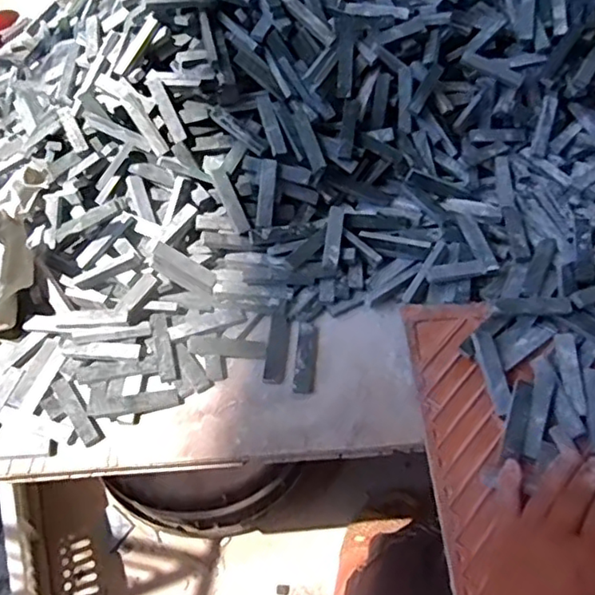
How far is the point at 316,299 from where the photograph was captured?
21.06 inches

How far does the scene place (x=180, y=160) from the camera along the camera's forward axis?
56.1 cm

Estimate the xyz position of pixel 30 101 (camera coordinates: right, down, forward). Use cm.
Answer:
(-28.6, -21.0, 62.3)

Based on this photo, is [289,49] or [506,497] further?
[289,49]

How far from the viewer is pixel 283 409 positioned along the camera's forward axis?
0.483m

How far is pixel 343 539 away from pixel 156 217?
56.2 centimetres

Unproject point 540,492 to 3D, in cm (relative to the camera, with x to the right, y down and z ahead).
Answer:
(15.5, 12.4, 41.0)

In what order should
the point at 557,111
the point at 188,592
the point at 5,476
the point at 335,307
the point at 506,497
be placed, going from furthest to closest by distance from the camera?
the point at 188,592 → the point at 557,111 → the point at 335,307 → the point at 5,476 → the point at 506,497

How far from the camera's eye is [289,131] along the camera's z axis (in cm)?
57.3

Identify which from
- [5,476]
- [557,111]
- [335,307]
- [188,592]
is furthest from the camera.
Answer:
[188,592]

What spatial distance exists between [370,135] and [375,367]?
226 millimetres

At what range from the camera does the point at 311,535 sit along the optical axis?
2.953 feet

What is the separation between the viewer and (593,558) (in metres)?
0.364

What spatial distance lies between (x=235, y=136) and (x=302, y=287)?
15.6 centimetres

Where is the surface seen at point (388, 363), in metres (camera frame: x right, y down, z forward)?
(0.074, 0.054, 0.511)

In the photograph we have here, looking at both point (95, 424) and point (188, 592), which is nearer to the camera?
point (95, 424)

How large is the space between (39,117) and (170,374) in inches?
13.24

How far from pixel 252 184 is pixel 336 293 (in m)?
0.128

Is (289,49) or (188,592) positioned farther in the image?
(188,592)

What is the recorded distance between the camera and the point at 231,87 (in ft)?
1.845

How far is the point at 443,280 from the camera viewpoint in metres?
0.521

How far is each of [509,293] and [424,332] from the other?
0.254 ft

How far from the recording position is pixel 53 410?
479mm
